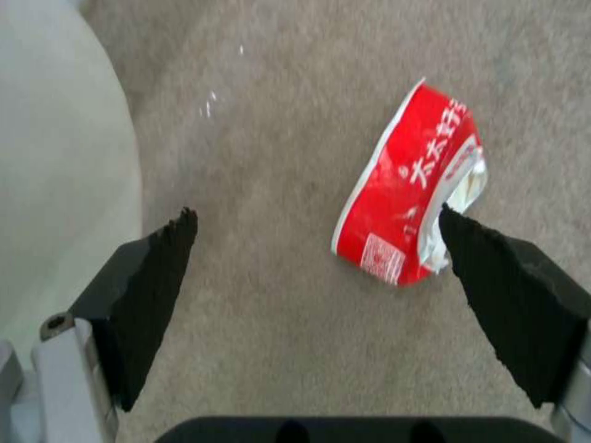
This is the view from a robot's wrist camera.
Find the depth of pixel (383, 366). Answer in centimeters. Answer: 27.7 cm
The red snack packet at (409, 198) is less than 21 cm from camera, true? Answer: nope
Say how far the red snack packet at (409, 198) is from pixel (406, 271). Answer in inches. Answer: 2.0 in
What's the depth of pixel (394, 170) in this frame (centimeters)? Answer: 29.1 cm
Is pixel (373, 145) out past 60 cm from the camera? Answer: nope
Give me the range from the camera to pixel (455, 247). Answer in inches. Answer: 4.6 in
